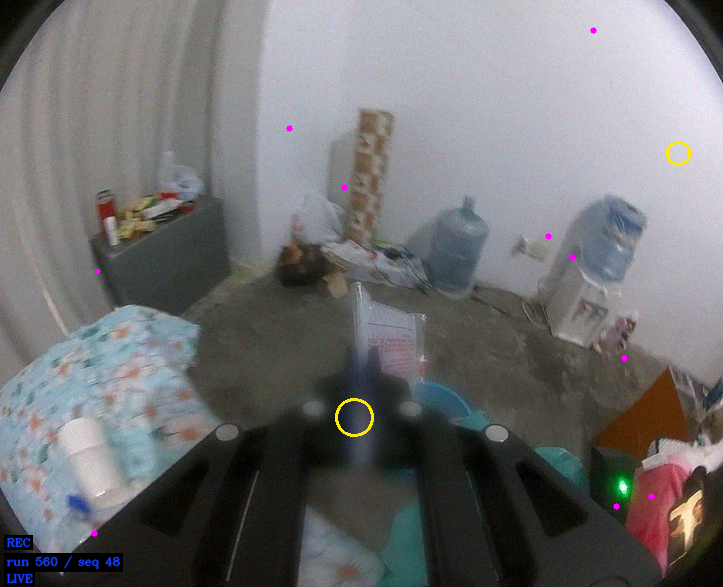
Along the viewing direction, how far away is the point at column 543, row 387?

About 900 mm.

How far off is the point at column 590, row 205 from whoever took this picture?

About 984 mm.

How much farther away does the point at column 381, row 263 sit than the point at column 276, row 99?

About 397 mm.

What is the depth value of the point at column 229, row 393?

About 786 mm.

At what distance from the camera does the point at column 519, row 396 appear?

About 869 mm.

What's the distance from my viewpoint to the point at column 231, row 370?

About 856 mm.

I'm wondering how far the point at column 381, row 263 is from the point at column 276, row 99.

About 906 mm.

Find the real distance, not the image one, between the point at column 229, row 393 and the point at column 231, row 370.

About 93 mm.

